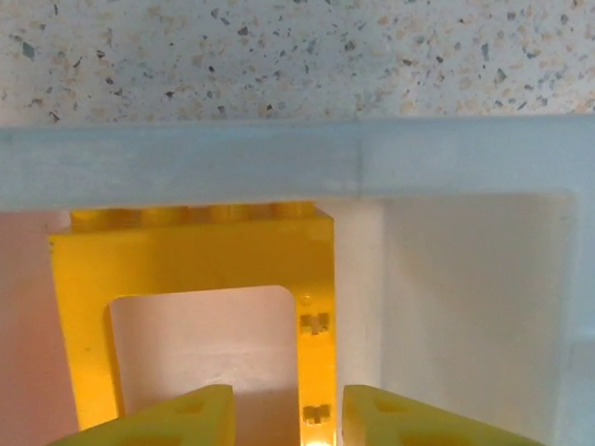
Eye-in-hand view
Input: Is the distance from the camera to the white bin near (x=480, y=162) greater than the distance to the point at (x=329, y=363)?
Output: no
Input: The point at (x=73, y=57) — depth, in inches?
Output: 4.8 in, roughly.
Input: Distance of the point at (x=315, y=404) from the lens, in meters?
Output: 0.107 m from the camera.
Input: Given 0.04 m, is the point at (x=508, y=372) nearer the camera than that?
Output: no
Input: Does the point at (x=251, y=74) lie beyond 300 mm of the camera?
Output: no
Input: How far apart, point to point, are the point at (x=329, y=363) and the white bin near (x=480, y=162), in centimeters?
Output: Looks like 6.7 cm.
